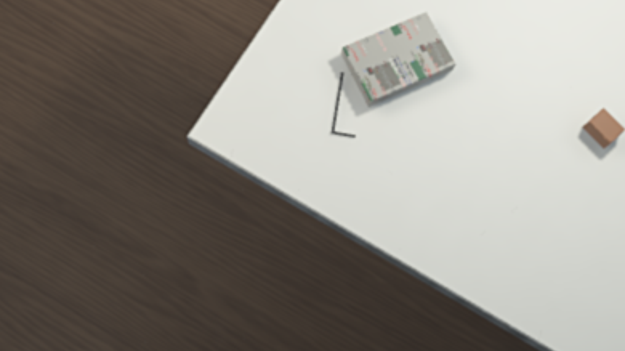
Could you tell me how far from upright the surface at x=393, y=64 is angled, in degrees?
90°.
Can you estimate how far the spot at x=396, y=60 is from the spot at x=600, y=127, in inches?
9.6 in.
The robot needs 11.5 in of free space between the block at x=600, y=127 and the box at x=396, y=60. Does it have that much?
No.
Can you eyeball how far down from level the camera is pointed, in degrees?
75°.
